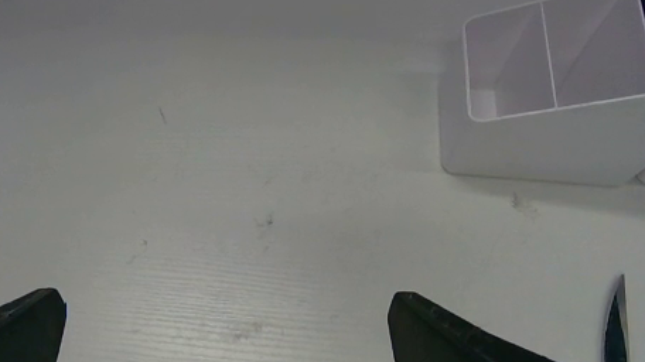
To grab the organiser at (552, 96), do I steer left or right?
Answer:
Right.
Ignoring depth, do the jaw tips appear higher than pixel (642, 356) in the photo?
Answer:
Yes.
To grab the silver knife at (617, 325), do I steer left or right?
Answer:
Right.
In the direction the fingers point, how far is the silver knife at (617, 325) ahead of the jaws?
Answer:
11 centimeters.
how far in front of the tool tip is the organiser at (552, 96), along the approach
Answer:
22 centimeters.
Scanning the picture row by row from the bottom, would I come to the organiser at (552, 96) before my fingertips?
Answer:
No.
